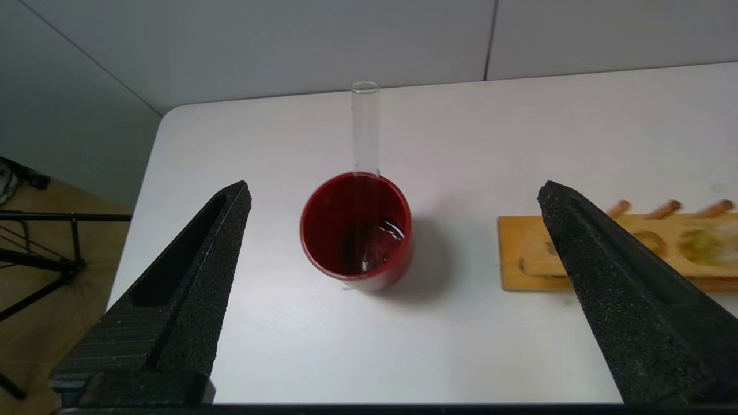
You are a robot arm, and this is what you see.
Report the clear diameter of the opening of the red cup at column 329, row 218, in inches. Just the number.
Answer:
3
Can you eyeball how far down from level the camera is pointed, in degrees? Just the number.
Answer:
66
